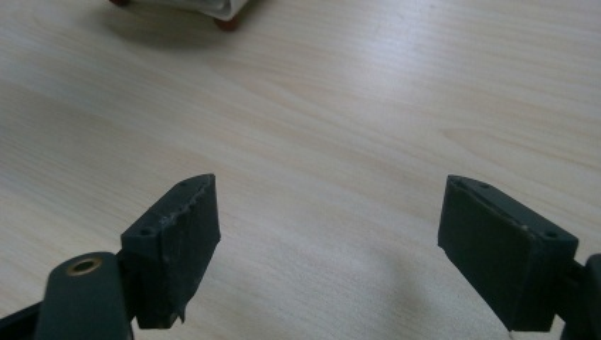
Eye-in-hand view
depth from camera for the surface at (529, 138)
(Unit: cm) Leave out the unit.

15.3

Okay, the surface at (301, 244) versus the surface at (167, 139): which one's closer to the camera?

surface at (301, 244)

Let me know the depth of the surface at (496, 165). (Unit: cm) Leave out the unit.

14.5

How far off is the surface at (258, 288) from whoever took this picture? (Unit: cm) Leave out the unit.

11.7

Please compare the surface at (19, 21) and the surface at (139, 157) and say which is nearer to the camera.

surface at (139, 157)

